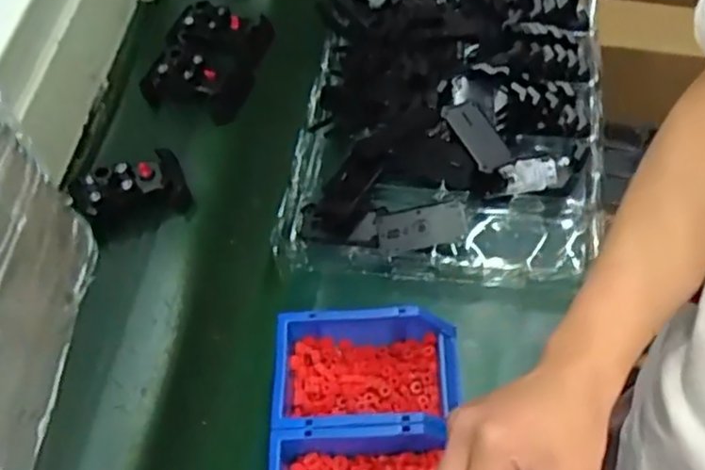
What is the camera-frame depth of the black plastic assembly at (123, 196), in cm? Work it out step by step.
Opposite edges: (75, 209), (185, 176)
Real span across the view: about 14.2 cm
Span in pixels = sqrt((185 - 75)^2 + (209 - 176)^2) = 115 px
Focal length: about 670 px
Distance from the camera = focal length * real span / span in pixels = 670 * 14.2 / 115 = 82.7 cm
